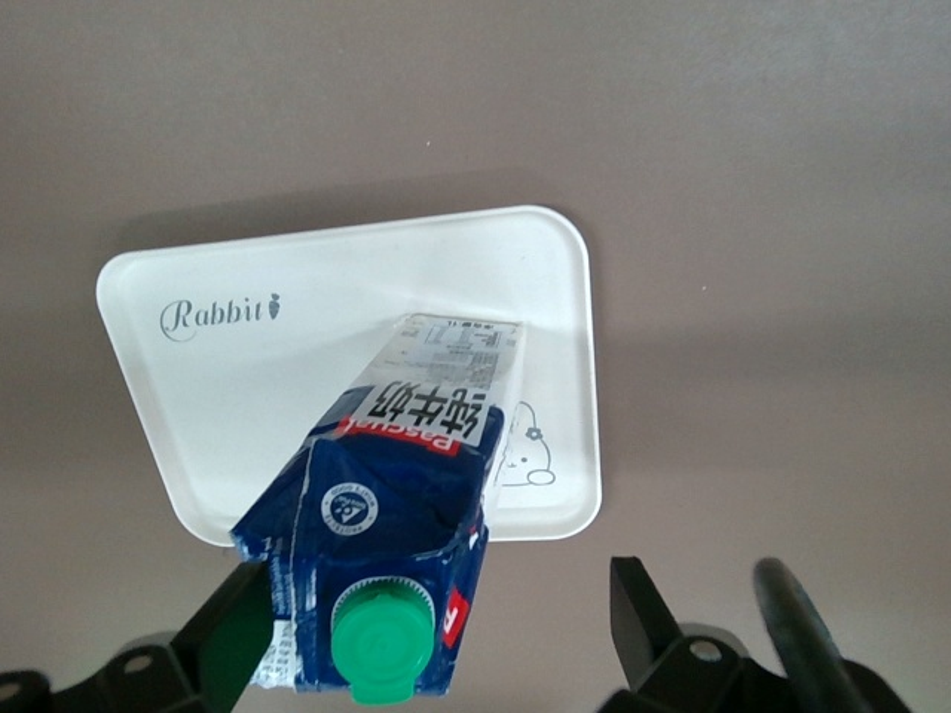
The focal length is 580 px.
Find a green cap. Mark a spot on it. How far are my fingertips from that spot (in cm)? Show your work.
Where the fingertips would meet: pixel (441, 568), depth ≈ 16.4 cm
Green cap: pixel (384, 623), depth ≈ 13.3 cm
Ahead = object depth − fingertip depth = 13.3 − 16.4 = -3.1 cm
Right of the fingertips ≈ -1.1 cm
Down from the fingertips ≈ 0.1 cm
Straight-line distance = √(ahead² + right² + down²) = √((-3.1)² + (-1.1)² + 0.1²) = 3.3 cm
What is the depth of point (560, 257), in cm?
32.0
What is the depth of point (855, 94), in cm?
28.1
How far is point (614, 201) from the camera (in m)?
0.312
